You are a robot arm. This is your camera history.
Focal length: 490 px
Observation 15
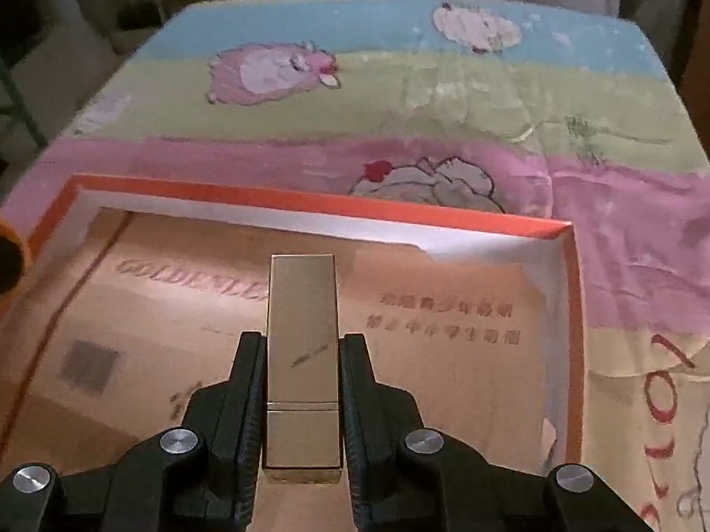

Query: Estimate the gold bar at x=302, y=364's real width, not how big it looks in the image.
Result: 17 mm.
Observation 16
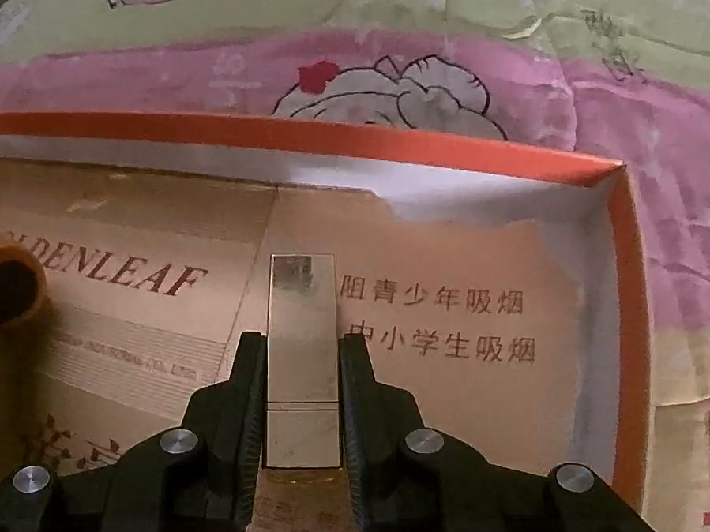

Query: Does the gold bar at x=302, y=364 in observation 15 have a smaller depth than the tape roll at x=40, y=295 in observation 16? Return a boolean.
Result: True
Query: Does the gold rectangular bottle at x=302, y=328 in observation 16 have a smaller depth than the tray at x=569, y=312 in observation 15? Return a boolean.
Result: True
